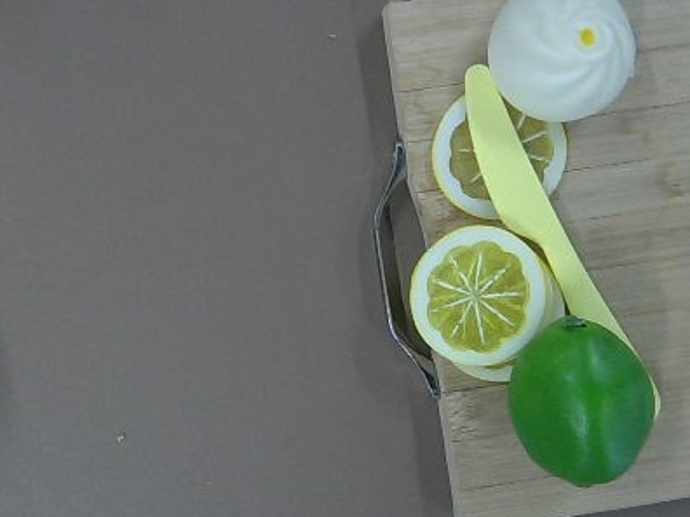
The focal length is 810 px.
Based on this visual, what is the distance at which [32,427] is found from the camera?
0.364 m

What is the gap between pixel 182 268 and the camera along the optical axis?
0.365 meters

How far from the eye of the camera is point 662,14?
14.14 inches

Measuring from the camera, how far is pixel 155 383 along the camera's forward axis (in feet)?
1.207

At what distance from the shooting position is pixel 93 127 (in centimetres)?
35.7

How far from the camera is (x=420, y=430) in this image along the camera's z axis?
380 mm

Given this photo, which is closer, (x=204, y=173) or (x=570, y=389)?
(x=570, y=389)

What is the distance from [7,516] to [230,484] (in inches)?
4.00

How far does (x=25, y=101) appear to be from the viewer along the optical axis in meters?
0.354

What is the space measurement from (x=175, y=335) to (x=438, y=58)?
0.170 meters

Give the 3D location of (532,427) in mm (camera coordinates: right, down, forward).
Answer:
(74, 67, 334)

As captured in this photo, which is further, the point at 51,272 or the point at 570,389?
the point at 51,272

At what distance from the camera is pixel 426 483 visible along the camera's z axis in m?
0.381

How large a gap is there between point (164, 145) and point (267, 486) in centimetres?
16.2

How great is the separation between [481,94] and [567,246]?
0.075 m

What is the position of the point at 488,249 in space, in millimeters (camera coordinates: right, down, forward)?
(60, -4, 345)

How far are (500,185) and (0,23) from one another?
0.233 metres

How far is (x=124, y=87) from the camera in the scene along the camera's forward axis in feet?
1.171

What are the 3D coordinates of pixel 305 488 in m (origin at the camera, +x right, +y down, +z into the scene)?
(-0.018, 0.105, 0.377)

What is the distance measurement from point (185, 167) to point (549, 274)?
16.6cm
